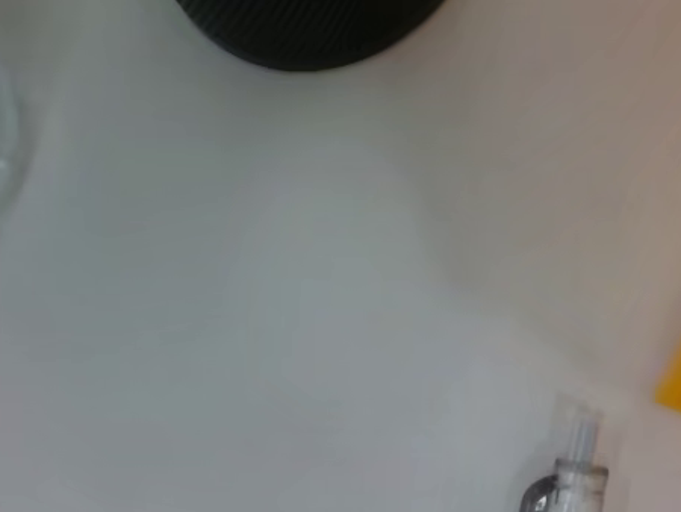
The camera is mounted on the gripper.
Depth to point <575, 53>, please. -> 0.211 m.
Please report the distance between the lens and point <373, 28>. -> 0.208 m.
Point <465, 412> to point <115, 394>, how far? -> 0.082 m.
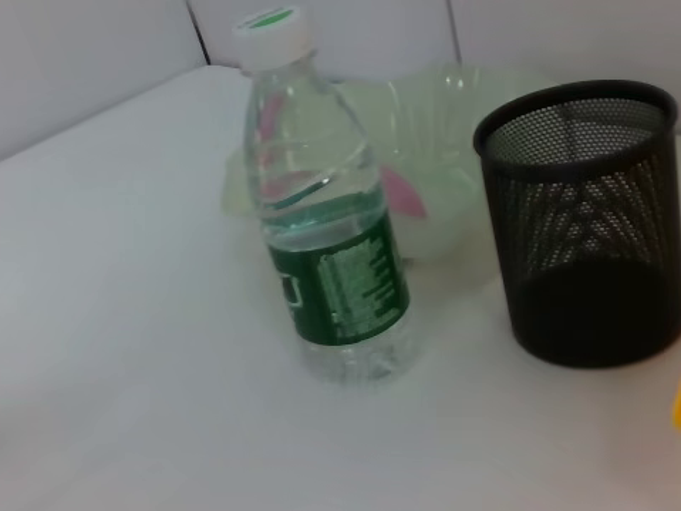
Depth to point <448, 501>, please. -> 0.344 m.
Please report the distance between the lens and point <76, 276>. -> 0.603 m.
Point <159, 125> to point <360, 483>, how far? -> 0.557 m.
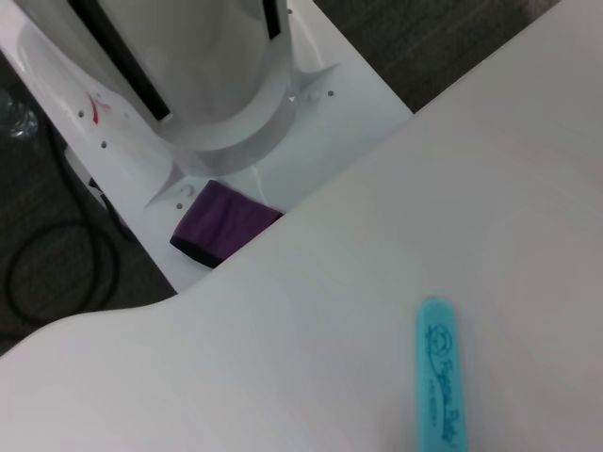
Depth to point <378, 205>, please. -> 0.231 m.
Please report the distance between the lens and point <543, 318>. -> 0.217 m.
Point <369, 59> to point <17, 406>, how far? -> 0.995 m.
